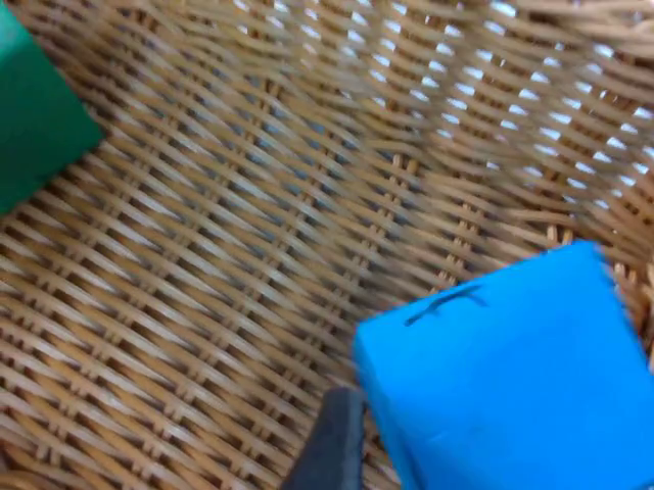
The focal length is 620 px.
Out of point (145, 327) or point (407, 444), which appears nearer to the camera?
point (407, 444)

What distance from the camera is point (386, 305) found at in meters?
0.179

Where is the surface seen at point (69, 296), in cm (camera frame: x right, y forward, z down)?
(-7.2, 17.8, 1.0)

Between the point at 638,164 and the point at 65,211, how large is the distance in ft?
0.524

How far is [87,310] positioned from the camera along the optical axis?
177 mm

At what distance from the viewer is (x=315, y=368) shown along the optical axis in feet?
0.576

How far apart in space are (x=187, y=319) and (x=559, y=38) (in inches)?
4.72

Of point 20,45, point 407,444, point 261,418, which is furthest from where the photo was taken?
point 261,418

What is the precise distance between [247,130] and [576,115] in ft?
0.306

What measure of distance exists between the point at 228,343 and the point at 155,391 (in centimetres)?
2.3

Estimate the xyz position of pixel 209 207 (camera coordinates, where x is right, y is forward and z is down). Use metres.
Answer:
(-0.034, 0.185, -0.016)

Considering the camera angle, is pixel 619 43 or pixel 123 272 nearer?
pixel 619 43

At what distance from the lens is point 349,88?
0.609 ft

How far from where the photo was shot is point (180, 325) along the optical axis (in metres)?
0.177

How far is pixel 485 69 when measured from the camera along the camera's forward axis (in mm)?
162

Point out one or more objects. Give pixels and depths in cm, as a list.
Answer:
- green cube (35, 117): 15.9 cm
- blue cube (502, 379): 12.2 cm

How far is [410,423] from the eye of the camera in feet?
0.394

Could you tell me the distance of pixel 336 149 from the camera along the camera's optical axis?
190mm
